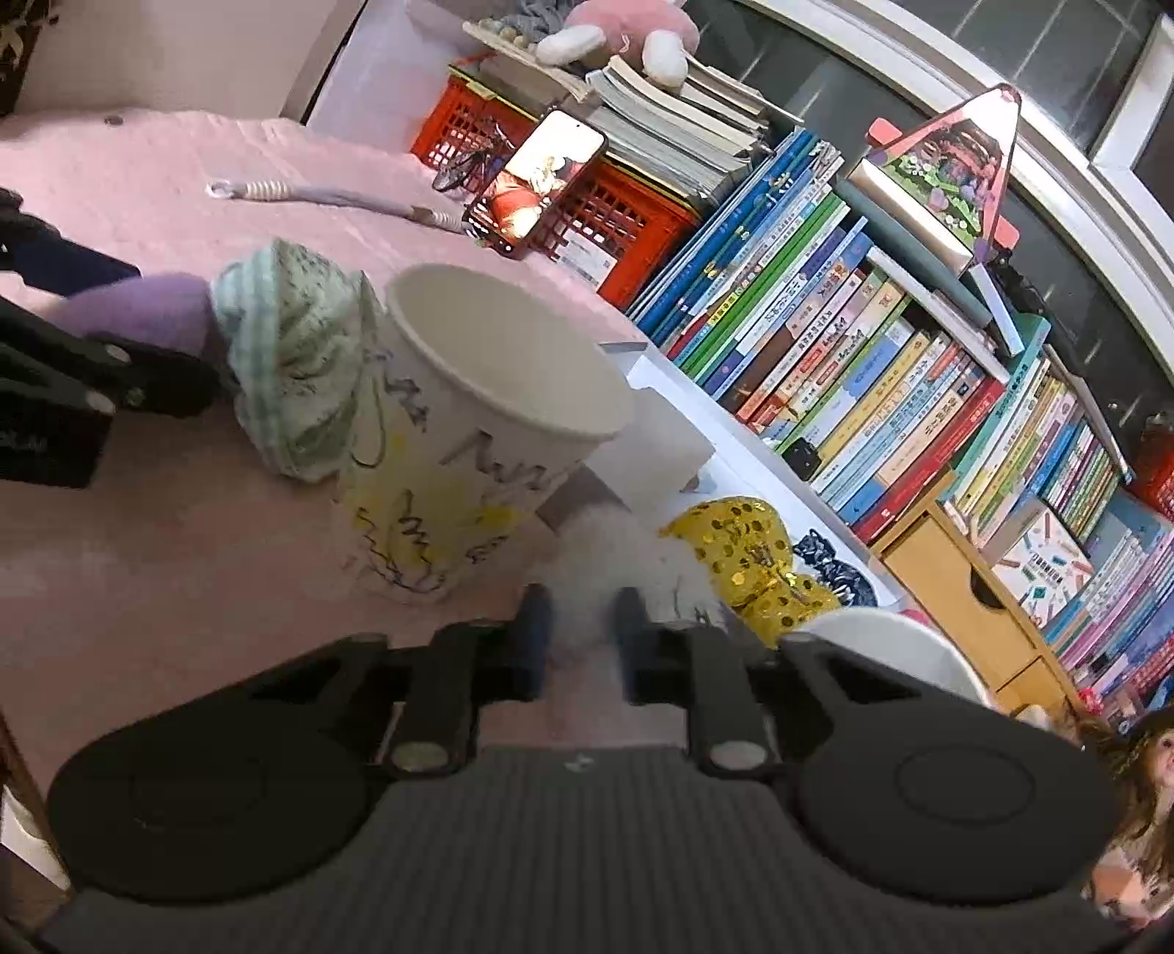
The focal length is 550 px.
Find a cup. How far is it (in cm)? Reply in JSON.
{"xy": [486, 398], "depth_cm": 11.5}
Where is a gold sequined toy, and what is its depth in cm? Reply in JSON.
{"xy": [739, 538], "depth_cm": 26.0}
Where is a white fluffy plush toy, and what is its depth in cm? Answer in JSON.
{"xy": [654, 34], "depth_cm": 46.3}
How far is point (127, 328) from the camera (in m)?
0.110
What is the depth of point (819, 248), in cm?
49.5
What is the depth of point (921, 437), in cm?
50.2
